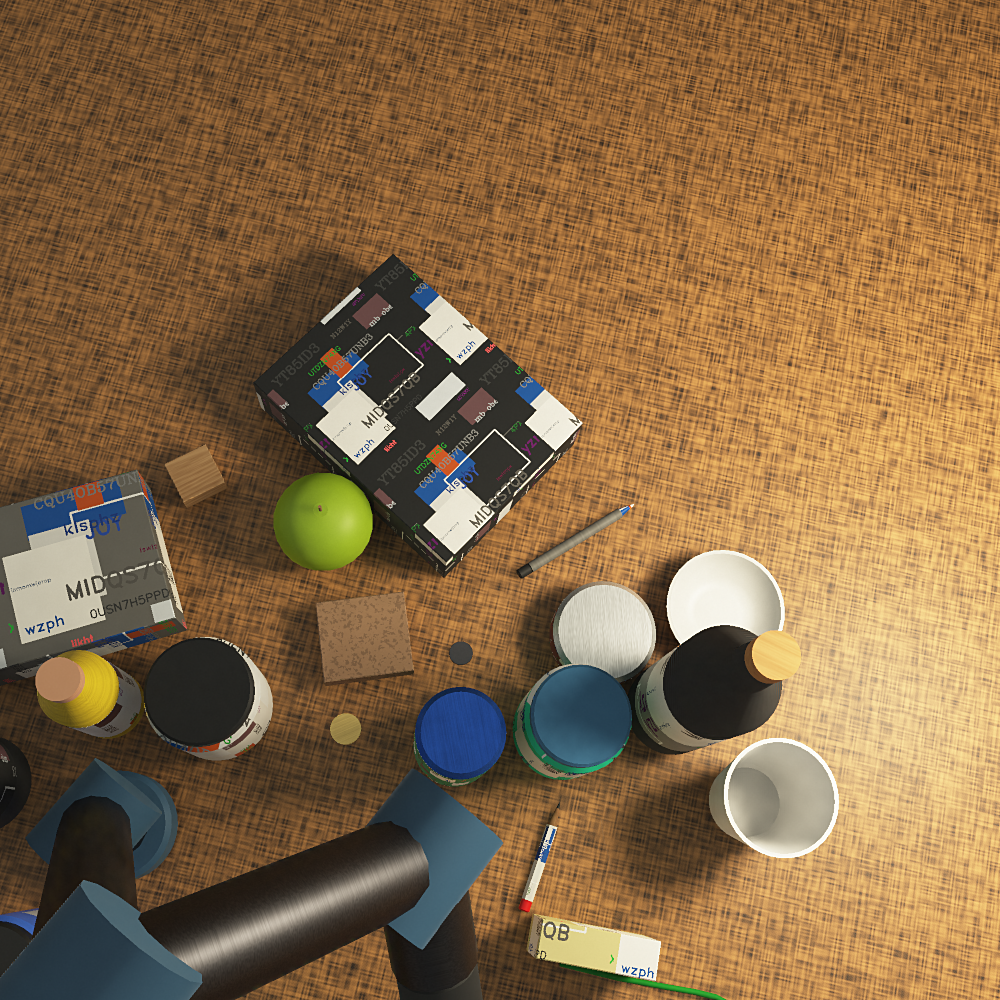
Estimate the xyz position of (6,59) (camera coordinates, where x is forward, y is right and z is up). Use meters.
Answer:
(1.144, -0.456, 0.407)

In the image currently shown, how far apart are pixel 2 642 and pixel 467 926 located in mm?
475

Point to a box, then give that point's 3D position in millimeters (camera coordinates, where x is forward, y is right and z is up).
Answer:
[417, 413], at (1018, -68, 71)

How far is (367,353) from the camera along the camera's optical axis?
3.374ft

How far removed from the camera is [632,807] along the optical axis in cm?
100.5

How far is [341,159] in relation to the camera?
3.748 feet

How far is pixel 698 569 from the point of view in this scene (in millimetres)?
1046

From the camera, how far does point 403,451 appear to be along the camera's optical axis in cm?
100.8

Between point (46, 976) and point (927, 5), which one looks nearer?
point (46, 976)

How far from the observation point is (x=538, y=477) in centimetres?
105.7

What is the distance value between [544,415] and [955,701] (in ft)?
1.39

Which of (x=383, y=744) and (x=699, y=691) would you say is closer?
(x=699, y=691)

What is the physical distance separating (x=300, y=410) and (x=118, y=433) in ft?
0.56

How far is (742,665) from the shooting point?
2.503 feet

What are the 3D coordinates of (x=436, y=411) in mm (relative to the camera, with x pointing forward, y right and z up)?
(1019, -52, 73)

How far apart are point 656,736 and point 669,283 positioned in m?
0.42

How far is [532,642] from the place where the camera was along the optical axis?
103.5 cm

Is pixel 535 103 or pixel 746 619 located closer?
pixel 746 619
